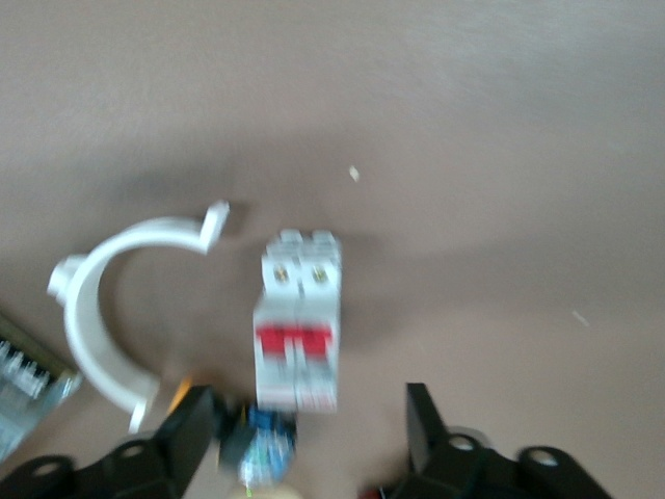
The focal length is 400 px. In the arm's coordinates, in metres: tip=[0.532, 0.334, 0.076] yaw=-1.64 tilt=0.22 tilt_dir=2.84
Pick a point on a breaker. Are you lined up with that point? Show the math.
Breaker: at (296, 312)
Where the gripper would land: (311, 376)
Offset right in the image ~ -0.007 m
Offset up in the image ~ 0.028 m
Image right, in the arm's axes = (cos(yaw), sin(yaw)) = (cos(-1.64), sin(-1.64)) = (-0.069, -0.998)
Image up, in the arm's axes = (-sin(yaw), cos(yaw)) = (0.998, -0.069)
Move = offset right * image right + offset up * image up = -0.007 * (-0.069, -0.998) + 0.028 * (0.998, -0.069) = (0.028, 0.005) m
Target = tip + move = (0.532, 0.334) + (0.028, 0.005) = (0.560, 0.339) m
Distance to move = sqrt(0.028**2 + 0.005**2) = 0.028 m
Lined up (within 0.02 m)? 0.028 >= 0.02, so no
